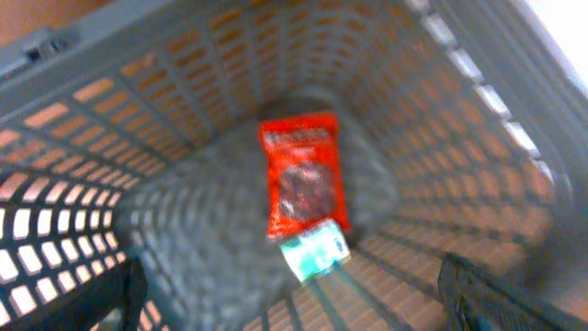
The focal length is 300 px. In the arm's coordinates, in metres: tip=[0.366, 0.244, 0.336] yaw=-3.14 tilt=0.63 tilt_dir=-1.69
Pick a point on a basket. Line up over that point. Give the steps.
Basket: at (141, 90)
Where the gripper would land: (273, 230)
Gap right in the picture ≈ -0.116 m
Gap up in the picture ≈ 0.119 m
Picture right, in the arm's axes = (cos(yaw), sin(yaw)) = (cos(-3.14), sin(-3.14)) = (-1.000, -0.002)
Picture up, in the arm's axes = (-sin(yaw), cos(yaw)) = (0.002, -1.000)
Move = gap right × picture right + gap up × picture up = -0.116 × (-1.000, -0.002) + 0.119 × (0.002, -1.000) = (0.116, -0.119) m
Target = tip + move = (0.366, 0.244) + (0.116, -0.119) = (0.482, 0.125) m
Length of the move = √(0.116² + (-0.119)²) = 0.166 m
Lined up already (within 0.02 m)? 0.166 ≥ 0.02, so no
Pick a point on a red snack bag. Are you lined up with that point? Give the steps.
Red snack bag: at (299, 138)
Where the gripper would land: (273, 230)
Gap right in the picture ≈ 0.031 m
Gap up in the picture ≈ 0.125 m
Picture right, in the arm's axes = (cos(yaw), sin(yaw)) = (cos(-3.14), sin(-3.14)) = (-1.000, -0.002)
Picture up, in the arm's axes = (-sin(yaw), cos(yaw)) = (0.002, -1.000)
Move = gap right × picture right + gap up × picture up = 0.031 × (-1.000, -0.002) + 0.125 × (0.002, -1.000) = (-0.031, -0.125) m
Target = tip + move = (0.366, 0.244) + (-0.031, -0.125) = (0.335, 0.119) m
Length of the move = √((-0.031)² + (-0.125)²) = 0.129 m
Lined up (within 0.02 m)? 0.129 ≥ 0.02, so no
